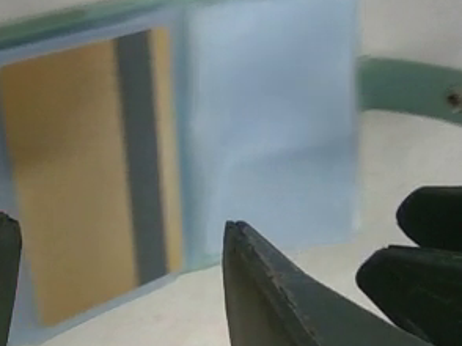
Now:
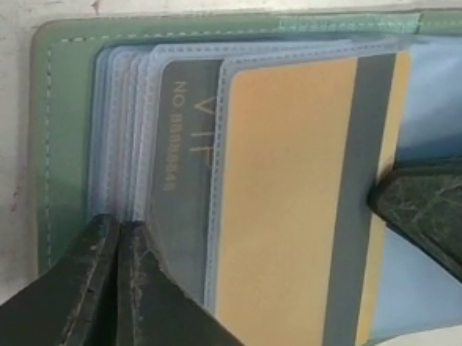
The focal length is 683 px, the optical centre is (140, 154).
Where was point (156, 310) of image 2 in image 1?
on the gripper
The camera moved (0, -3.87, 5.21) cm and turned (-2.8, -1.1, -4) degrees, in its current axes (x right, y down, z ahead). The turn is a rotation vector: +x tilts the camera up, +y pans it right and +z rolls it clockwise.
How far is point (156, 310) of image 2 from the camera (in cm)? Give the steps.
Same point in image 1: it moves with the camera, so can't triangulate
Depth by eye ≈ 9.1 cm
